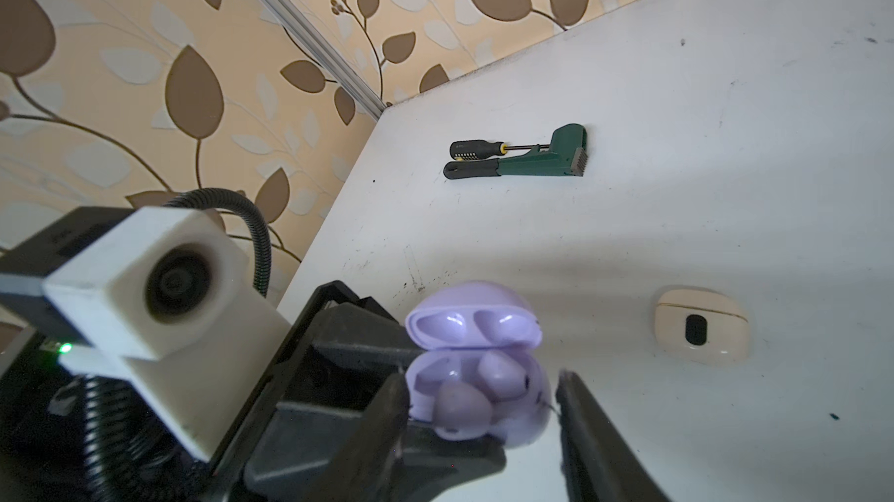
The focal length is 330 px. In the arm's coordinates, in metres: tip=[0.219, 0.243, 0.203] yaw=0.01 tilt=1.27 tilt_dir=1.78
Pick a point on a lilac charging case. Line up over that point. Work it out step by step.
Lilac charging case: pixel (513, 421)
Spot straight below the gripper: (508, 408)
Gap right in the image ~ 0.000 m
Gap up in the image ~ -0.003 m
Image right, in the arm's axes = (cos(yaw), sin(yaw)) = (cos(0.01), sin(0.01)) = (1.000, 0.010)
Image up, in the arm's axes = (-sin(yaw), cos(yaw)) = (-0.010, 1.000)
Move = gap right * image right + gap up * image up = 0.000 * (1.000, 0.010) + (-0.003) * (-0.010, 1.000) = (0.000, -0.003) m
Target = tip + move = (0.219, 0.243) + (0.000, -0.003) = (0.219, 0.240) m
Distance to move = sqrt(0.000**2 + (-0.003)**2) = 0.003 m
Lined up before moving (within 0.02 m)? 0.003 < 0.02, so yes
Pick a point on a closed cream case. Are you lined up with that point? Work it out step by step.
Closed cream case: pixel (701, 326)
Spot straight below the gripper: (508, 408)
Gap right in the image ~ 0.064 m
Gap up in the image ~ 0.069 m
Image right, in the arm's axes = (cos(yaw), sin(yaw)) = (cos(0.01), sin(0.01)) = (1.000, 0.010)
Image up, in the arm's axes = (-sin(yaw), cos(yaw)) = (-0.010, 1.000)
Move = gap right * image right + gap up * image up = 0.064 * (1.000, 0.010) + 0.069 * (-0.010, 1.000) = (0.063, 0.070) m
Target = tip + move = (0.219, 0.243) + (0.063, 0.070) = (0.282, 0.313) m
Distance to move = sqrt(0.063**2 + 0.070**2) = 0.094 m
Lined up (within 0.02 m)? 0.094 >= 0.02, so no
